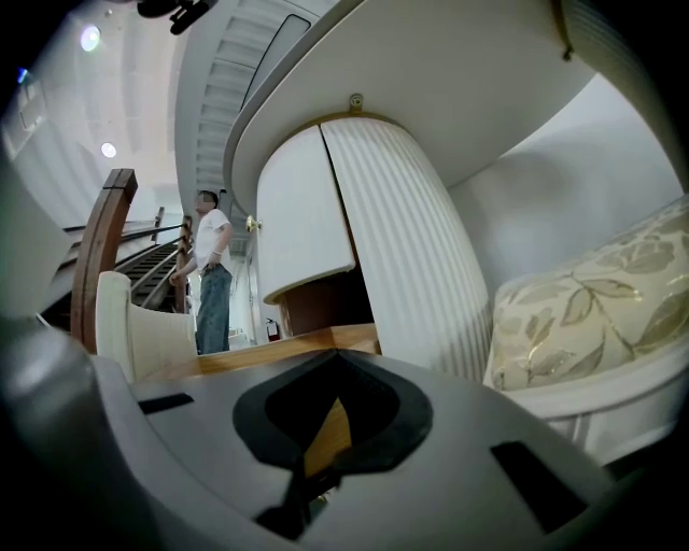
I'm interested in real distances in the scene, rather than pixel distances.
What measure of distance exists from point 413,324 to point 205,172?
9.978 ft

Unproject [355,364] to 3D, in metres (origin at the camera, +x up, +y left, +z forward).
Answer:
(-0.055, -0.007, 0.087)

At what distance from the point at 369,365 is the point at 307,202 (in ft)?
0.54

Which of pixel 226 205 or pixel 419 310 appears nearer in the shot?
pixel 419 310

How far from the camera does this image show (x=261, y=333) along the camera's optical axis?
2663 millimetres

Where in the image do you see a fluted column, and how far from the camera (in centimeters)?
(415, 270), 14.1 centimeters

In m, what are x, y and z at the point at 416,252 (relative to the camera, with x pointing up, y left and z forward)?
(0.017, -0.069, 0.145)

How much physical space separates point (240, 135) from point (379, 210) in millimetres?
273

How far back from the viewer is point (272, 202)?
0.667 ft

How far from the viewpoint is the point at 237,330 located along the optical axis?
12.511ft

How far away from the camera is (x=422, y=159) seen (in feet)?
0.66

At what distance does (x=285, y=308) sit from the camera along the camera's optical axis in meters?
0.32

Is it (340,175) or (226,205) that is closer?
(340,175)

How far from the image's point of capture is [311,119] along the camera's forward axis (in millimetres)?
203

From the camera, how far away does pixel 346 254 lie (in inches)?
5.69

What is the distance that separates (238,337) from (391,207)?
4.72 meters

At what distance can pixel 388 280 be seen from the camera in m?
0.14

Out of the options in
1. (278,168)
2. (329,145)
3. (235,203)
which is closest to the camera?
(329,145)

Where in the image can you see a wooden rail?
(107, 248)
